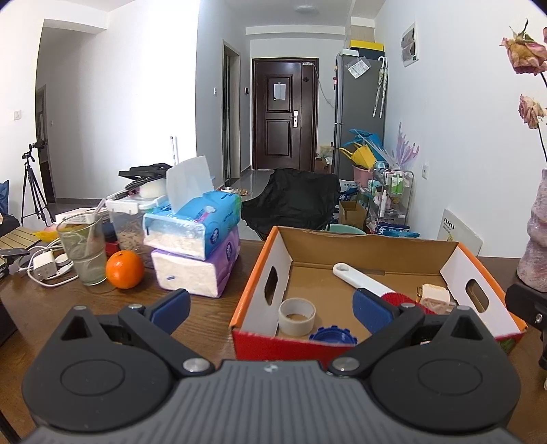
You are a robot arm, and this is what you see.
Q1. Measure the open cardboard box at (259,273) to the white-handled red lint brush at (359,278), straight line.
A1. roughly 160 mm

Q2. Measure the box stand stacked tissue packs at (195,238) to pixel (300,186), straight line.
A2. roughly 1334 mm

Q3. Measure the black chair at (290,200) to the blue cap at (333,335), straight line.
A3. roughly 1382 mm

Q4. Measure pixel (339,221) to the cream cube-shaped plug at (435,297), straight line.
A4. roughly 2024 mm

